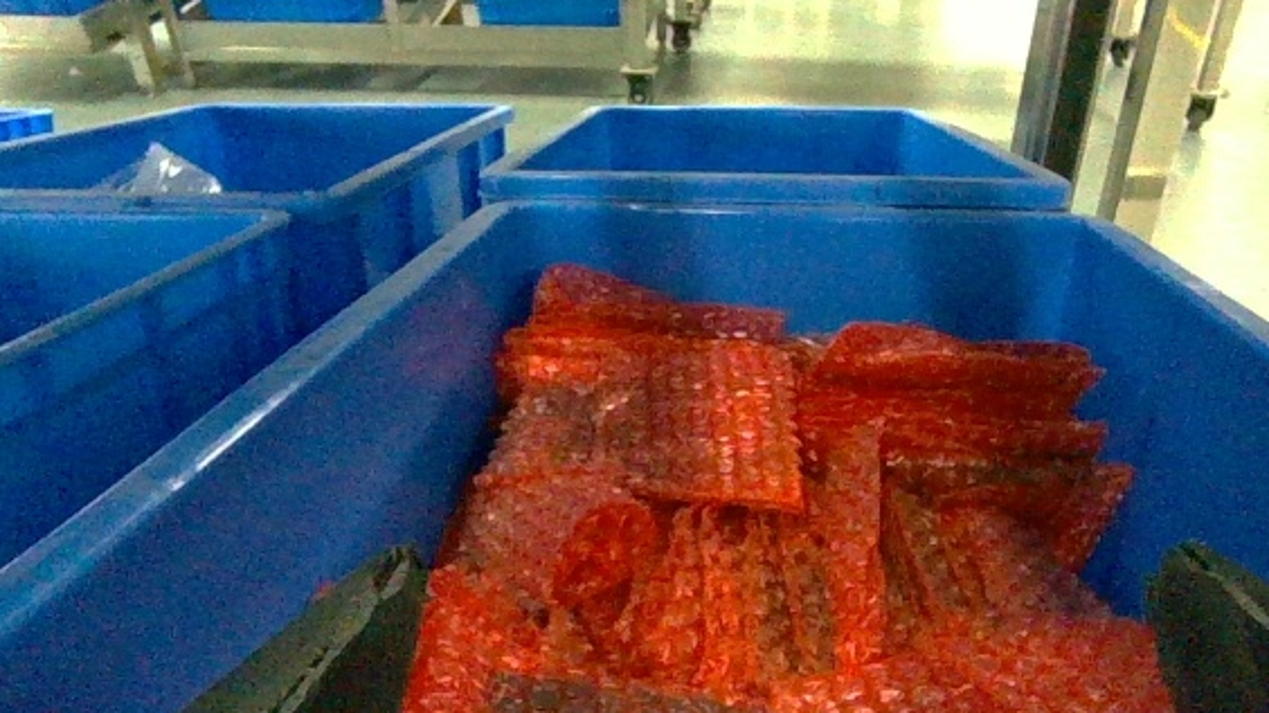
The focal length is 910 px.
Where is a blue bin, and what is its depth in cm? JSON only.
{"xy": [856, 140], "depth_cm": 95.3}
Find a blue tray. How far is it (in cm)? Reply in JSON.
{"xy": [372, 178], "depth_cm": 59.7}
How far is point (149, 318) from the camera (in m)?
0.391
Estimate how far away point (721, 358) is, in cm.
45.4
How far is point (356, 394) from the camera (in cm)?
31.5
